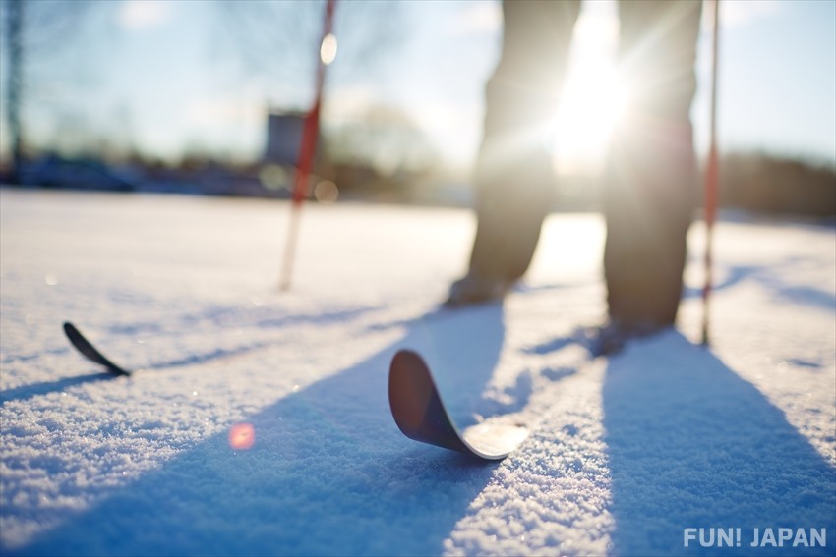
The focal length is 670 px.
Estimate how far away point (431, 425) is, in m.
0.608
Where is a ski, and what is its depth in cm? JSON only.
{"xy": [436, 417], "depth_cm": 60.3}
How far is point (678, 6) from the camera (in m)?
1.007
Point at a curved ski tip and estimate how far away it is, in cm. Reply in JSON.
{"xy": [90, 350], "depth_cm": 77.4}
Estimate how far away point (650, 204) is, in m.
1.059
